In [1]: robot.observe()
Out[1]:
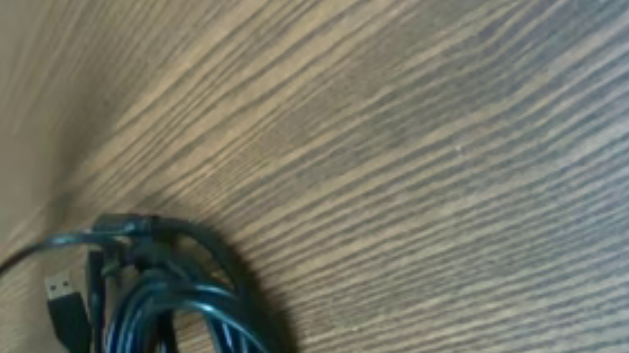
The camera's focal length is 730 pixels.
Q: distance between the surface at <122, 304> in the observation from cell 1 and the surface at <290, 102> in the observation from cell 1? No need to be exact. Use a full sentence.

Between the surface at <122, 304> in the observation from cell 1 and the surface at <290, 102> in the observation from cell 1, the distance is 112 mm.

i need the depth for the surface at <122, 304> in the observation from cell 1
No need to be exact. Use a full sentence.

Along the camera's viewing axis, the surface at <122, 304> in the observation from cell 1 is 291 mm out.

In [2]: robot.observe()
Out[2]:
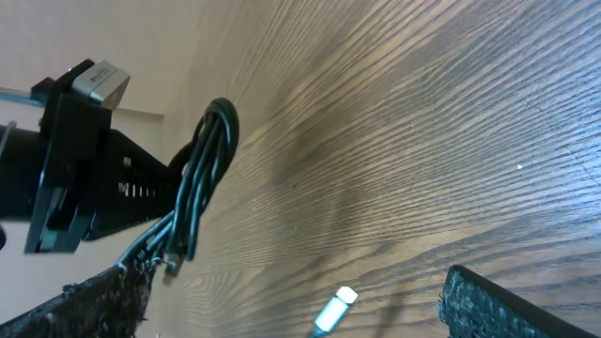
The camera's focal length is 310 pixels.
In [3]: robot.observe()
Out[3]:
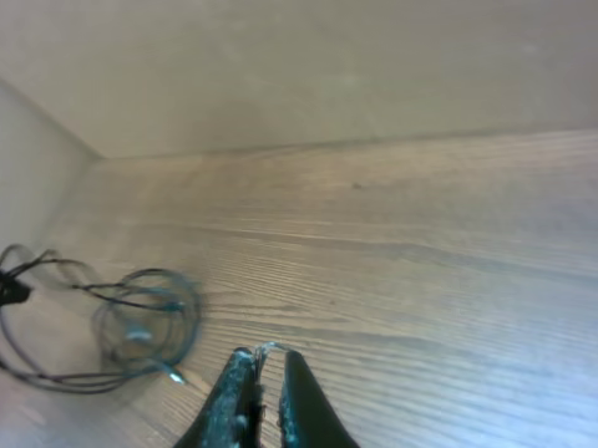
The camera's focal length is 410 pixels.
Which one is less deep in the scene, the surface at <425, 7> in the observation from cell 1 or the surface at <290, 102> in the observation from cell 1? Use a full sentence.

Between the surface at <425, 7> in the observation from cell 1 and the surface at <290, 102> in the observation from cell 1, the one more in the foreground is the surface at <425, 7> in the observation from cell 1.

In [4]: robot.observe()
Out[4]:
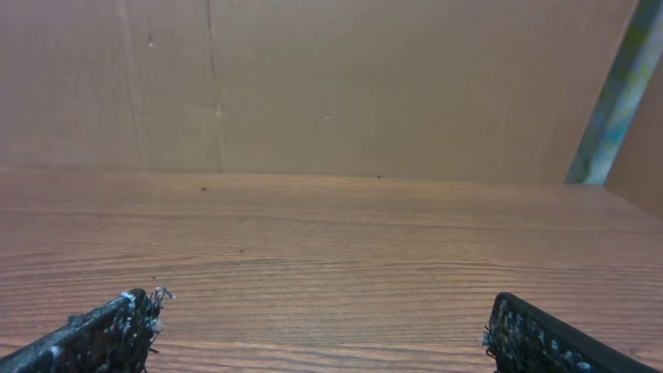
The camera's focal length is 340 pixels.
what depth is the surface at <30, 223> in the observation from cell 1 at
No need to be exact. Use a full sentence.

The surface at <30, 223> in the observation from cell 1 has a depth from the camera of 421 mm.

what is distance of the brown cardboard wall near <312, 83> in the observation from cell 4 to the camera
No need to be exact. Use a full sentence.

The depth of the brown cardboard wall near <312, 83> in the observation from cell 4 is 573 mm.

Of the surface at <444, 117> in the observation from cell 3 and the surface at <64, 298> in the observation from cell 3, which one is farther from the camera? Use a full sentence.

Out of the surface at <64, 298> in the observation from cell 3 and the surface at <444, 117> in the observation from cell 3, the one further from the camera is the surface at <64, 298> in the observation from cell 3.

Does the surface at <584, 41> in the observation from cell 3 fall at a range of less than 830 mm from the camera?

Yep.

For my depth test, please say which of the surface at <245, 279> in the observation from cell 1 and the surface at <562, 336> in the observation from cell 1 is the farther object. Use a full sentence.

Between the surface at <245, 279> in the observation from cell 1 and the surface at <562, 336> in the observation from cell 1, the one lying at greater depth is the surface at <245, 279> in the observation from cell 1.

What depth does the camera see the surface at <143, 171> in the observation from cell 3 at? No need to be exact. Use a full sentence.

Seen from the camera, the surface at <143, 171> in the observation from cell 3 lies at a depth of 900 mm.

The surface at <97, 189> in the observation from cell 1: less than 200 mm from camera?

Nope.

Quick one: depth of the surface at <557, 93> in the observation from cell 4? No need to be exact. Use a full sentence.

The distance between the lens and the surface at <557, 93> in the observation from cell 4 is 586 mm.

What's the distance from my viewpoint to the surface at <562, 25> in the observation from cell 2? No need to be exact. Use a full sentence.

Along the camera's viewing axis, the surface at <562, 25> in the observation from cell 2 is 128 mm out.

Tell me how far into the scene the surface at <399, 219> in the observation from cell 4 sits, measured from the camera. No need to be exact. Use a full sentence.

The surface at <399, 219> in the observation from cell 4 lies at roughly 503 mm from the camera.

